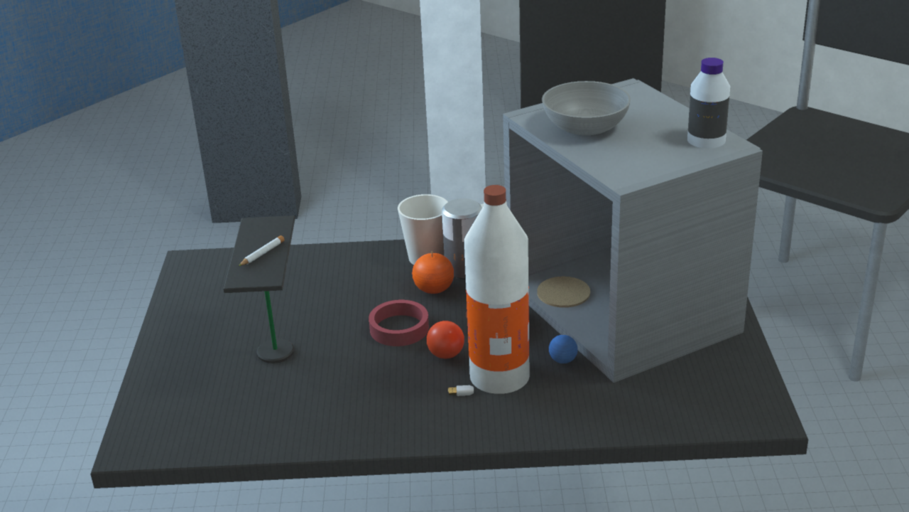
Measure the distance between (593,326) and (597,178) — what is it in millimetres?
301

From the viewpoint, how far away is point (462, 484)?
2582 millimetres

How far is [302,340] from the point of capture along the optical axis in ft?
6.107

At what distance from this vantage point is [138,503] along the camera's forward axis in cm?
257.4

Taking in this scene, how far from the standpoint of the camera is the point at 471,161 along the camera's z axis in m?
3.390

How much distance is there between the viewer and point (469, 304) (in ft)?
5.512

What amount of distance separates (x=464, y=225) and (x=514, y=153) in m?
0.168

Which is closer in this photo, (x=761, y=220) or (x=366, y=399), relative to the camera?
(x=366, y=399)

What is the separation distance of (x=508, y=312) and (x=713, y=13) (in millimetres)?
2751

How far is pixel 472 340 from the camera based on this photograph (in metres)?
1.705

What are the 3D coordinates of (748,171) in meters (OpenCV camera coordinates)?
(0.413, -0.118, 1.676)

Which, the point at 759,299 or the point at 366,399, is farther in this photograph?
the point at 759,299

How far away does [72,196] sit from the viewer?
379.1 centimetres

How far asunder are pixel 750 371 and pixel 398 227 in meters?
1.908

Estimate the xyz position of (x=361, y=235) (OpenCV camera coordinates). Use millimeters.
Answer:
(-273, -60, 3507)

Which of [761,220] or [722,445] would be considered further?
[761,220]

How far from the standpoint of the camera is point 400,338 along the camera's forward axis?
183.1 cm

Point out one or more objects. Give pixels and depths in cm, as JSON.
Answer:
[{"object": "cup", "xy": [422, 225], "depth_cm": 197.5}, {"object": "ball", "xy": [445, 339], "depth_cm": 177.1}]
